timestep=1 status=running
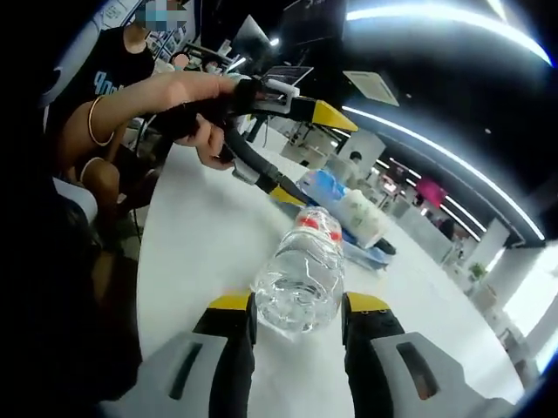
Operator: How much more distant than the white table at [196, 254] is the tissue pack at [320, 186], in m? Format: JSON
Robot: {"answer_m": 0.209}
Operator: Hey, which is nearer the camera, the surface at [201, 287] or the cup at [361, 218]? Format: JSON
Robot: {"answer": "surface at [201, 287]"}
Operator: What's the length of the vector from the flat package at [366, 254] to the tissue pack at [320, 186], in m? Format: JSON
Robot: {"answer_m": 0.150}
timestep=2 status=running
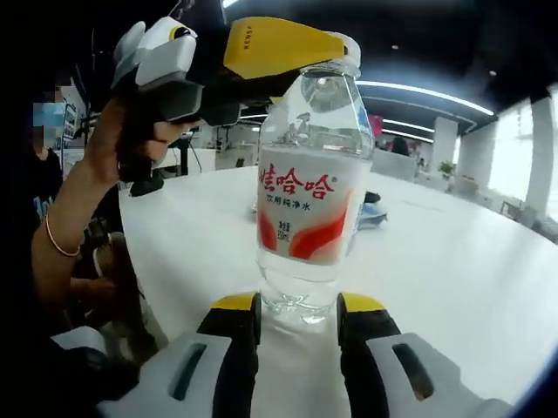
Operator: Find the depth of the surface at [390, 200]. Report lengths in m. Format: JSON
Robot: {"answer_m": 0.476}
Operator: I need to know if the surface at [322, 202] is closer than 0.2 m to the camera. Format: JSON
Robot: {"answer": true}
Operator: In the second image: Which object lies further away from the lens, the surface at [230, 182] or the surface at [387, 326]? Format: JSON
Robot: {"answer": "surface at [230, 182]"}
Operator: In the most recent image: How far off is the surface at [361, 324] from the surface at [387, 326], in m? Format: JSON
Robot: {"answer_m": 0.013}
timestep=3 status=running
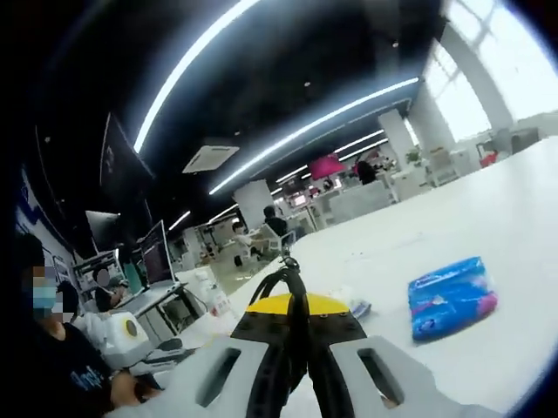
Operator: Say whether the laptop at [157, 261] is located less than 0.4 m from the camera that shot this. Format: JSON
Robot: {"answer": false}
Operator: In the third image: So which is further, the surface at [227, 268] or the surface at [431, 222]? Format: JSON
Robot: {"answer": "surface at [227, 268]"}
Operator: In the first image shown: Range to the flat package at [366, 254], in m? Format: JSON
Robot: {"answer_m": 0.268}
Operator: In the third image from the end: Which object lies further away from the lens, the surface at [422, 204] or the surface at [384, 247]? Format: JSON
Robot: {"answer": "surface at [422, 204]"}
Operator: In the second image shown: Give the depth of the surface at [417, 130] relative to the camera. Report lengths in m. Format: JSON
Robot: {"answer_m": 3.921}
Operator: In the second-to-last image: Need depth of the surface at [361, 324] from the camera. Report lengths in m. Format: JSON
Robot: {"answer_m": 0.072}
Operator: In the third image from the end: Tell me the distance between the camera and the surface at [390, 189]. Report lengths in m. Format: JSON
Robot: {"answer_m": 3.890}
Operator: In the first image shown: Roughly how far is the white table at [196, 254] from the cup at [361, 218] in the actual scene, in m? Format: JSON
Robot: {"answer_m": 0.238}
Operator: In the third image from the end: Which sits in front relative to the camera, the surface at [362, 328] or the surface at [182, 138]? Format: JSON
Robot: {"answer": "surface at [362, 328]"}
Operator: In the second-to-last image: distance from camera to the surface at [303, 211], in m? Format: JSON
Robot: {"answer_m": 0.082}
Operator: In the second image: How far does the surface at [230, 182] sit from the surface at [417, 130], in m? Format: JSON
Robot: {"answer_m": 5.403}
